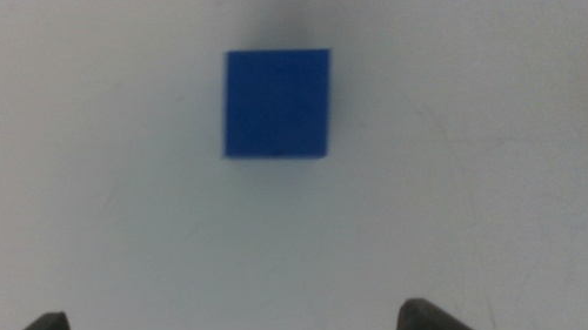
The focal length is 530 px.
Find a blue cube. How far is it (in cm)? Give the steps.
Location: (278, 79)
Edges: (276, 51), (276, 157)
Size in pixels = 157 - 51 = 106 px
Physical size ≈ 5.0 cm
Distance = focal length × physical size / size in pixels = 530 × 5.0 / 106 = 25.0 cm
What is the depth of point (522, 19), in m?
0.29
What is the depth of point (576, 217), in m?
0.29
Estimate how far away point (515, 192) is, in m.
0.29
